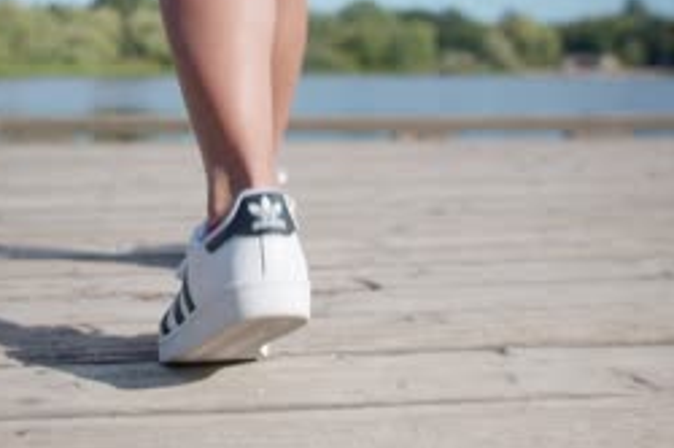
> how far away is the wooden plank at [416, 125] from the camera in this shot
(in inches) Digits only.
151.2
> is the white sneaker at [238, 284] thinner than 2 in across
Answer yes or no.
no
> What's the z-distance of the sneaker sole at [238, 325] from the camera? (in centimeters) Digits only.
84.1
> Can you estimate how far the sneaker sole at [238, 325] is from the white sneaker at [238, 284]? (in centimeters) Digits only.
3.1
